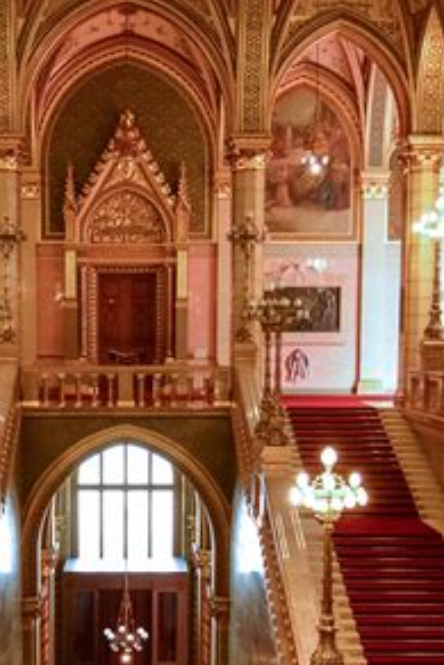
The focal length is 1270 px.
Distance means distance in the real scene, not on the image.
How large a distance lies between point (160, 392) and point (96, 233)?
7428mm

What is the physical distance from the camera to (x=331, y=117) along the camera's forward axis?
28.3 meters

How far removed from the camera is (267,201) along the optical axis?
2799 cm

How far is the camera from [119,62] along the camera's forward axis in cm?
2797

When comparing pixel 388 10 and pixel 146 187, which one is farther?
pixel 146 187

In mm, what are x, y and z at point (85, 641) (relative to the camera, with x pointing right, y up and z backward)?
(-3044, -6893, -27711)

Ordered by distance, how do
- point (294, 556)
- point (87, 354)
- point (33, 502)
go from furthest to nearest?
1. point (87, 354)
2. point (33, 502)
3. point (294, 556)

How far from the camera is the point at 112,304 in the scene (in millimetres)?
27714

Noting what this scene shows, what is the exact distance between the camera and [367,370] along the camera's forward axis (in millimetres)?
27417

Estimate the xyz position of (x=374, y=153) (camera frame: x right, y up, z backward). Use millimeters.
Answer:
(3226, 3769, -28038)

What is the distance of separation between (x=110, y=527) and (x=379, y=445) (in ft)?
34.8

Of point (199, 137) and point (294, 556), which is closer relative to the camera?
point (294, 556)

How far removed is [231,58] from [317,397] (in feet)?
23.1

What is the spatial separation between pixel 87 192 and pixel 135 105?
226 cm

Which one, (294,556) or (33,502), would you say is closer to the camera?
(294,556)

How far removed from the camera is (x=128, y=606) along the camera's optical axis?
2660 centimetres

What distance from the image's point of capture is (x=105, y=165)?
27.5m

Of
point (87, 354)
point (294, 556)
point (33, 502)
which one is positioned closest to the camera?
point (294, 556)

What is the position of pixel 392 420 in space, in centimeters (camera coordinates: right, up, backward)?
(273, -142, -2060)

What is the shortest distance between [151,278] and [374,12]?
799 centimetres

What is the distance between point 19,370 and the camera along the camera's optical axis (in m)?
20.7

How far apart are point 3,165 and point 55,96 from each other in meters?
6.80

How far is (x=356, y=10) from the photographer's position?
22210 millimetres
